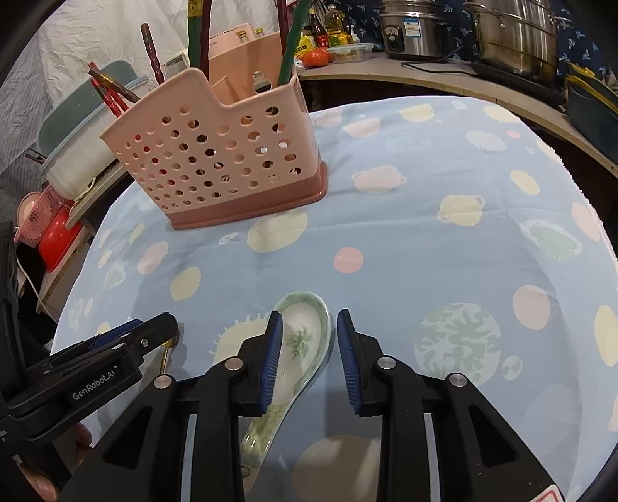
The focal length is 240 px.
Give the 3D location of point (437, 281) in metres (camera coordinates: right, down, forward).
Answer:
(0.077, 0.013, 0.130)

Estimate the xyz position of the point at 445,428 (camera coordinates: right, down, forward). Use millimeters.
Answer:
(42, 53, 52)

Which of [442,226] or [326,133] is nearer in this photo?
[442,226]

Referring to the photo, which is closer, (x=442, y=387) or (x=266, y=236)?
(x=442, y=387)

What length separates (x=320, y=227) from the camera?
0.601 ft

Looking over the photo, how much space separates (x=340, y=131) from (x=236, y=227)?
0.566 feet

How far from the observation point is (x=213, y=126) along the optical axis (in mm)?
144

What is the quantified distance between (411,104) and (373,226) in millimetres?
240

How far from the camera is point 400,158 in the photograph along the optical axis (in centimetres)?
20.7

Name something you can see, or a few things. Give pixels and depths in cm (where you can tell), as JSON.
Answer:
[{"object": "pink perforated utensil holder", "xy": [224, 162], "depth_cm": 17.2}, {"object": "red basin", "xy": [58, 239]}, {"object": "rice cooker", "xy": [413, 30]}, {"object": "white-green ceramic spoon", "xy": [304, 340], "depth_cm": 13.1}]

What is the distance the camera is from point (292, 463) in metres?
0.092

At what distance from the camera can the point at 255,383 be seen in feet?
0.233

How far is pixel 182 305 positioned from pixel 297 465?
14.8 cm

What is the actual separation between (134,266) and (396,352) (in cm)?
28.1

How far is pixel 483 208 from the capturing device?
0.480 feet

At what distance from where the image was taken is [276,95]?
130mm

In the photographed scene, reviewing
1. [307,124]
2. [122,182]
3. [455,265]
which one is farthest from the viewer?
[122,182]

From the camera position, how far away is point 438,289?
0.127 meters
